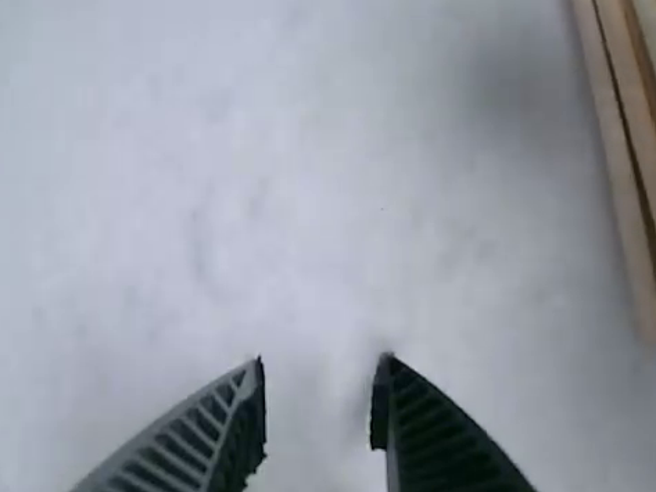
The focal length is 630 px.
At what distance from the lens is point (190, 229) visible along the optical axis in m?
0.177

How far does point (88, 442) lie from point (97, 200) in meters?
0.071

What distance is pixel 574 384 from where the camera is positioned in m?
0.144

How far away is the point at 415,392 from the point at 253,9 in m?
0.134

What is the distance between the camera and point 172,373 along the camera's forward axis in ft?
0.544

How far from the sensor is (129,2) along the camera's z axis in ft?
0.686

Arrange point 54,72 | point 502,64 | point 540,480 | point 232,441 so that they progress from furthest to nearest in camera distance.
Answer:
point 54,72, point 502,64, point 540,480, point 232,441

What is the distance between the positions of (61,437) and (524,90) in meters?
0.154

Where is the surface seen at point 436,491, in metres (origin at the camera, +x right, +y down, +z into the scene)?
(0.016, 0.036, 0.094)

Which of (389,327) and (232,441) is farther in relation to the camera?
(389,327)

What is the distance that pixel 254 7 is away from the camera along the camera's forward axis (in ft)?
0.645

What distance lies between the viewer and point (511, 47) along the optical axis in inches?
6.78

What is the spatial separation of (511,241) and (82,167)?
0.128 m

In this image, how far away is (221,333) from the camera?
6.54 inches

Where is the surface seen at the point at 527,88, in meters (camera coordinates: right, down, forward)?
(0.051, -0.041, 0.168)

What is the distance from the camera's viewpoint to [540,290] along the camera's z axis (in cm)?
15.2

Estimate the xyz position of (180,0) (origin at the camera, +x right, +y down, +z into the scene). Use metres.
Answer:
(-0.048, -0.080, 0.204)

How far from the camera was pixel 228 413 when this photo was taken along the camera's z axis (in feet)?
0.374

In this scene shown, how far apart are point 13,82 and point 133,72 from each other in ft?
0.152

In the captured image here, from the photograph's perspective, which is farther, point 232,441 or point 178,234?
point 178,234

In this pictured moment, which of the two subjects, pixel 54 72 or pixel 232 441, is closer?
pixel 232 441

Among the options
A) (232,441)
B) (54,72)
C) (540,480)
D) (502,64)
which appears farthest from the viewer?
(54,72)

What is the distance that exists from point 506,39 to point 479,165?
3.6 cm
